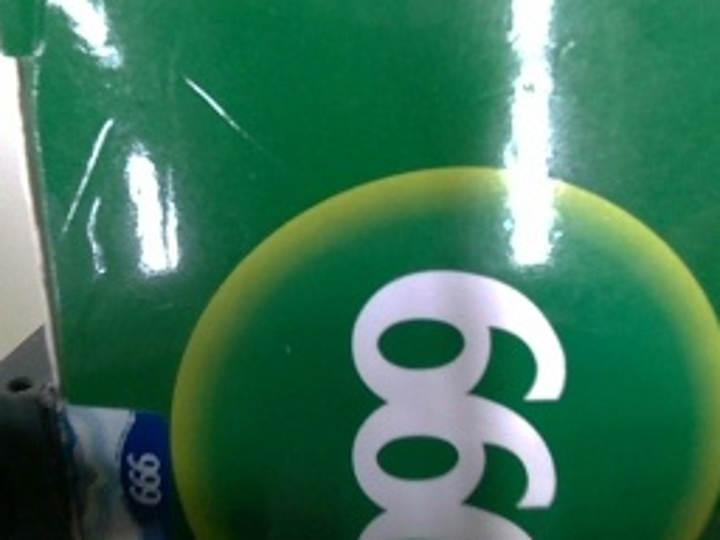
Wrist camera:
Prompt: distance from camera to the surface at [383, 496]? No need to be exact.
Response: Somewhere near 6 centimetres.

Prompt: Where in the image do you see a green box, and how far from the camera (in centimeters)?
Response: [454, 296], 6 centimetres

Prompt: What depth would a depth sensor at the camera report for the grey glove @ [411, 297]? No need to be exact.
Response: I can't see the grey glove here.

